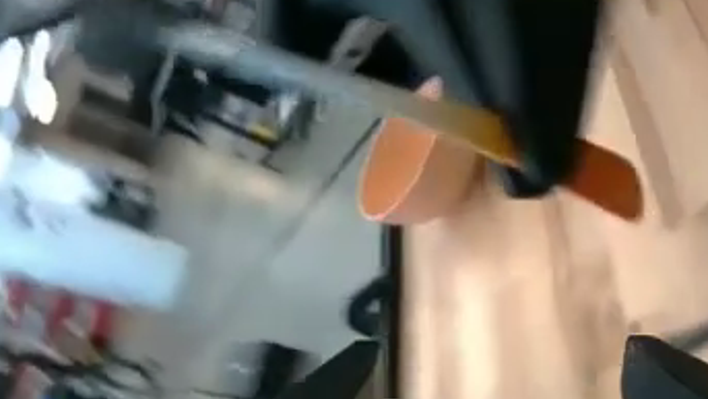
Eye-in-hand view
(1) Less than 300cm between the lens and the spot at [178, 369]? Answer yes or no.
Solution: No.
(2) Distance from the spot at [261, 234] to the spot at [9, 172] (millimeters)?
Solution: 1576mm.
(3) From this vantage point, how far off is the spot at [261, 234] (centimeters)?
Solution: 487.6cm.
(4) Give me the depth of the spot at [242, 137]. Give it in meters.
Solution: 5.007m.
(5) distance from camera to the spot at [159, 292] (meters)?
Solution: 4.574m.
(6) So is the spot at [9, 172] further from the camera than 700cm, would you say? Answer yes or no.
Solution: No.
